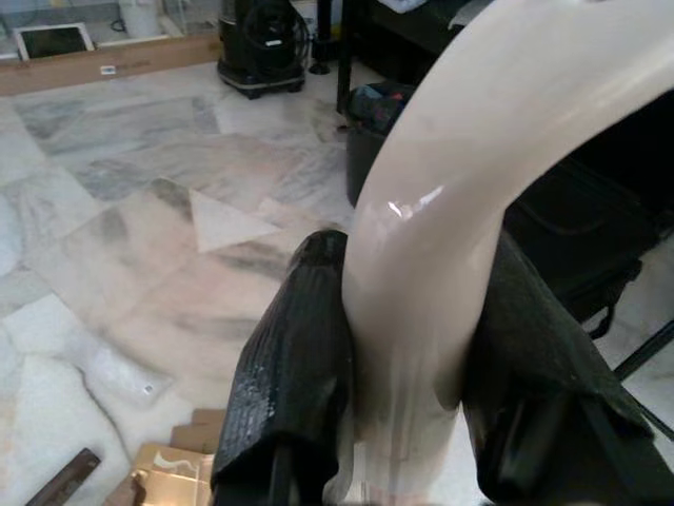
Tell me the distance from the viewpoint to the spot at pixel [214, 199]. 45 in
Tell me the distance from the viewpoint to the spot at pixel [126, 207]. 44 in
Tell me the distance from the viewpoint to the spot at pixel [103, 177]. 47 in
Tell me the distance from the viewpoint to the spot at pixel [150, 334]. 34 in
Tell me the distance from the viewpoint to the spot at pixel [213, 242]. 41 in
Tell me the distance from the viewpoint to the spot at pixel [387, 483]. 3 in
